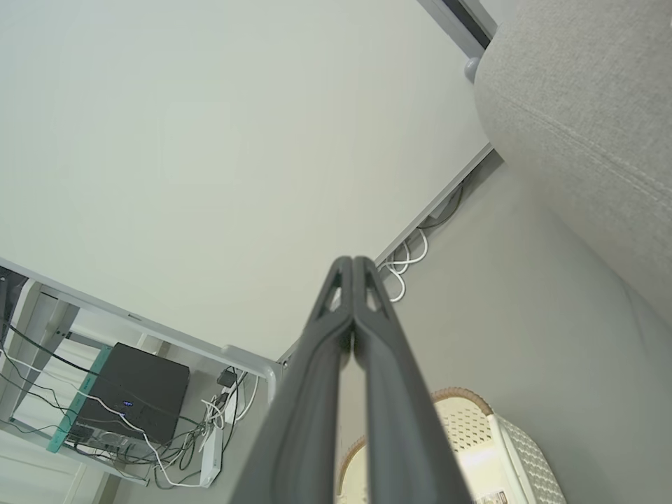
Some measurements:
<question>What's the camera's distance to the surface at x=183, y=272?</question>
<answer>854 millimetres.</answer>
<question>What's the camera's distance to the surface at x=579, y=260?</question>
<answer>519 millimetres.</answer>
<question>What's the camera's distance to the surface at x=263, y=204?</question>
<answer>768 millimetres.</answer>
<question>What's the camera's distance to the surface at x=8, y=239?</question>
<answer>763 millimetres.</answer>
<question>What's the camera's distance to the surface at x=590, y=292?</question>
<answer>481 millimetres.</answer>
<question>What's the camera's distance to the surface at x=350, y=477?</question>
<answer>509 millimetres.</answer>
<question>What's the distance from my viewpoint to the surface at x=111, y=308?</question>
<answer>894 millimetres.</answer>
<question>What's the 3D distance the surface at x=111, y=308 to the surface at x=350, y=477?</question>
<answer>737 millimetres.</answer>
